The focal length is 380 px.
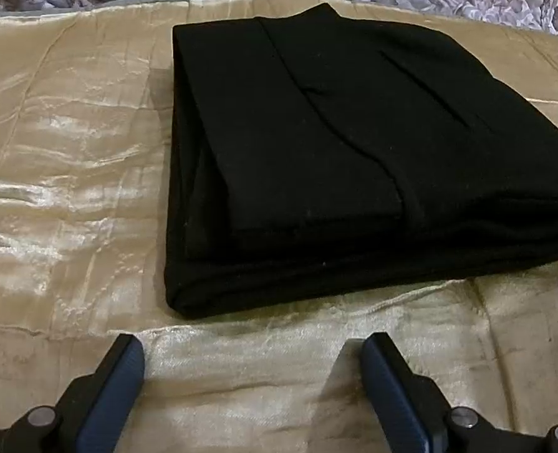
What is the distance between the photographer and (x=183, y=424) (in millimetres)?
98

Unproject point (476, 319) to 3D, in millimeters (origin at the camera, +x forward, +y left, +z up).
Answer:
(120, -70, -32)

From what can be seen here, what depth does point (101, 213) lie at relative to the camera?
0.507 feet

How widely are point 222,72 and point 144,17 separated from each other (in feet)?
0.606

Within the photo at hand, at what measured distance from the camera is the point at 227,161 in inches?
4.68

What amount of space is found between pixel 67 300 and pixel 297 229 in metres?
0.089

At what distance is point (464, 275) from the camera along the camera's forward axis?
5.12 inches

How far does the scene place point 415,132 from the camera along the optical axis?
141mm

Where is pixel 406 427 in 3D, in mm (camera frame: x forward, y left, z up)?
(76, -30, -45)

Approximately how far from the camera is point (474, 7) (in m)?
0.388

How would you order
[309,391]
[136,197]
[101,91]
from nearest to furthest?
[309,391]
[136,197]
[101,91]

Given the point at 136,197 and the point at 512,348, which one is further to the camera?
the point at 136,197

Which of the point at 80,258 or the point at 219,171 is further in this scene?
the point at 80,258

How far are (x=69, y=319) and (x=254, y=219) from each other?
0.256 feet

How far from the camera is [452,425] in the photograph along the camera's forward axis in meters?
0.070

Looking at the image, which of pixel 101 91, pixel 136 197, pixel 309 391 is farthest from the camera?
pixel 101 91

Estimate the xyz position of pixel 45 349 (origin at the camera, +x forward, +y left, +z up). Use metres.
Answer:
(0.110, 0.080, -0.042)

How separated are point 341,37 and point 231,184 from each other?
0.475ft

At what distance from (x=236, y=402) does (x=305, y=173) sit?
2.82 inches

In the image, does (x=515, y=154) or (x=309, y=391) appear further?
(x=515, y=154)

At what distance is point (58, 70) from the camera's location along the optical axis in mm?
215

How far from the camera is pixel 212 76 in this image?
0.543 feet

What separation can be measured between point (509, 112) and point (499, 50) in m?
0.180
